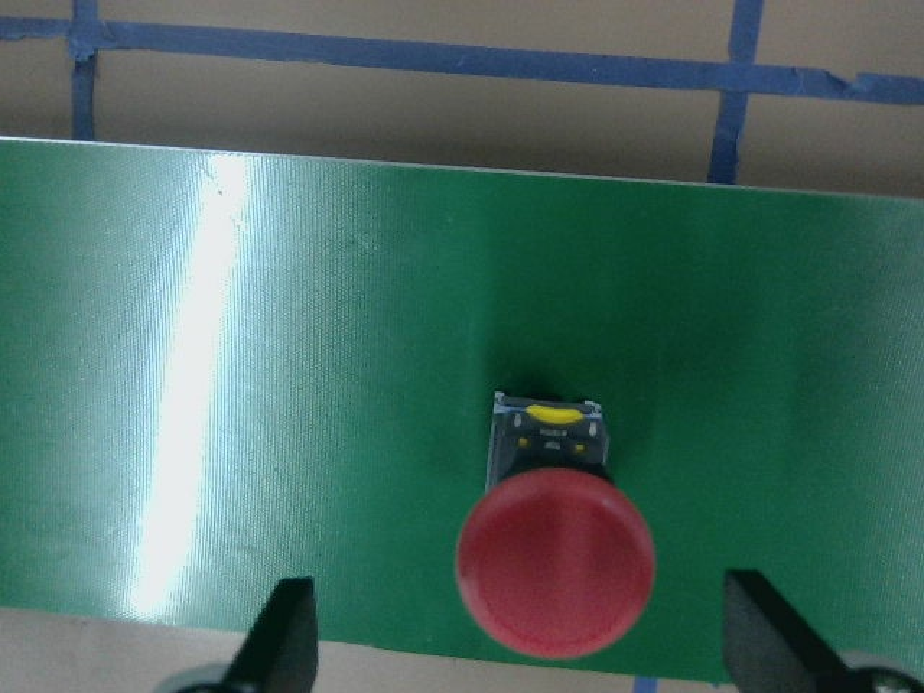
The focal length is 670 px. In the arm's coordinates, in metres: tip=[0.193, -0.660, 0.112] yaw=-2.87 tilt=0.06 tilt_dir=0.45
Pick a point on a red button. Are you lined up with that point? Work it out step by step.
Red button: at (556, 549)
Going straight down, the gripper lands at: (514, 588)
Error right in the picture ≈ 0.009 m
Error up in the picture ≈ 0.011 m
Picture right, in the arm's axes = (cos(yaw), sin(yaw)) = (cos(-2.87), sin(-2.87)) = (-0.963, -0.268)
Picture up, in the arm's axes = (-sin(yaw), cos(yaw)) = (0.268, -0.963)
Move = error right * picture right + error up * picture up = 0.009 * (-0.963, -0.268) + 0.011 * (0.268, -0.963) = (-0.006, -0.013) m
Target = tip + move = (0.193, -0.660) + (-0.006, -0.013) = (0.187, -0.673) m
Distance to move = sqrt((-0.006)^2 + (-0.013)^2) = 0.014 m
Lined up (within 0.02 m)? 0.014 < 0.02, so yes
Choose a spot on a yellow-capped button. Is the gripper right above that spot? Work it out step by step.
Yellow-capped button: at (550, 415)
Going straight down, the gripper lands at: (514, 588)
Error right in the picture ≈ 0.010 m
Error up in the picture ≈ 0.036 m
Picture right, in the arm's axes = (cos(yaw), sin(yaw)) = (cos(-2.87), sin(-2.87)) = (-0.963, -0.268)
Picture up, in the arm's axes = (-sin(yaw), cos(yaw)) = (0.268, -0.963)
Move = error right * picture right + error up * picture up = 0.010 * (-0.963, -0.268) + 0.036 * (0.268, -0.963) = (0.000, -0.037) m
Target = tip + move = (0.193, -0.660) + (0.000, -0.037) = (0.193, -0.697) m
Distance to move = sqrt(0.000^2 + (-0.037)^2) = 0.037 m
Lined up (within 0.02 m)? 0.037 >= 0.02, so no
